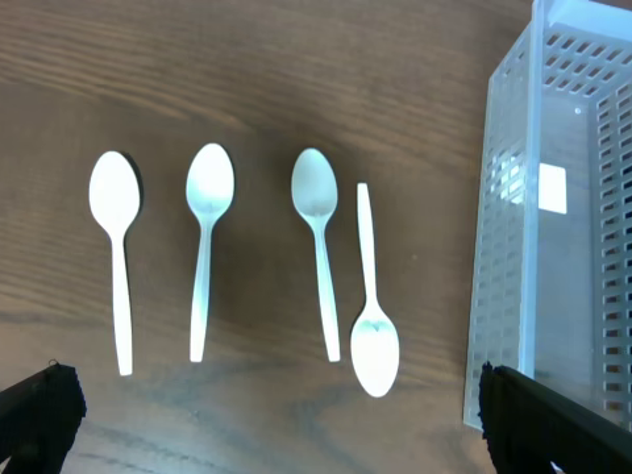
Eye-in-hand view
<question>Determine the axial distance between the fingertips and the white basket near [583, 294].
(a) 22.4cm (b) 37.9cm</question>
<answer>(a)</answer>
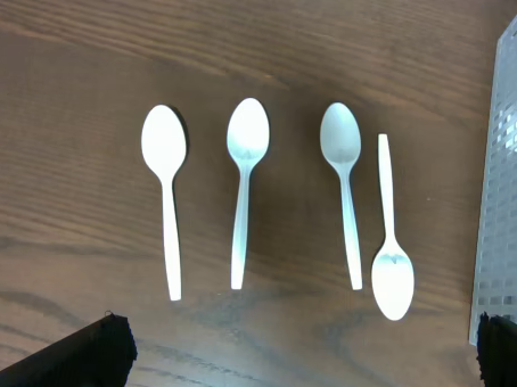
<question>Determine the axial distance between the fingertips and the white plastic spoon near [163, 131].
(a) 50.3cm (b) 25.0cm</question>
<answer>(b)</answer>
